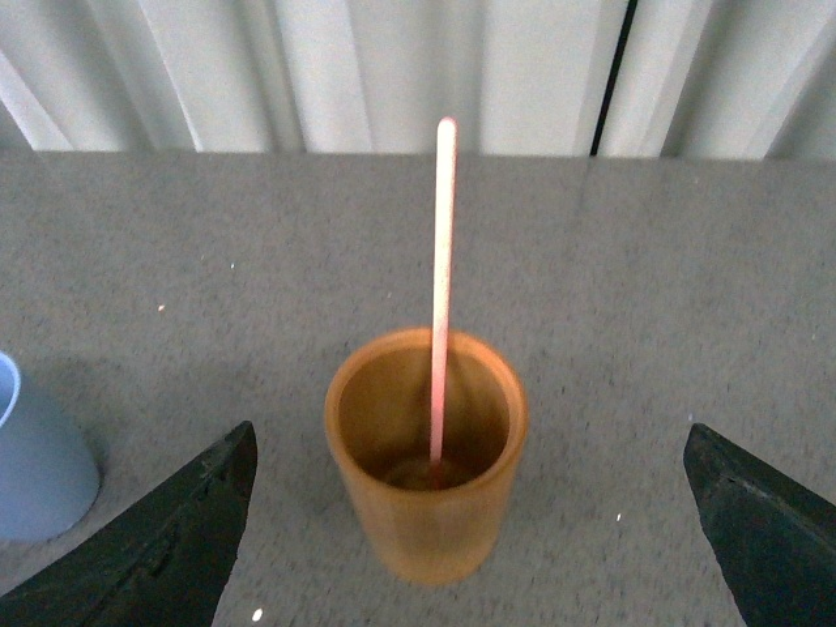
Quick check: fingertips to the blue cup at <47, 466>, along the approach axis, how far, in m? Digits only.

0.120

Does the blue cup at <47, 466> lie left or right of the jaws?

left

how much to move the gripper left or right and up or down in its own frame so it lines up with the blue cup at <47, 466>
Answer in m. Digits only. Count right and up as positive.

(-0.205, -0.134)

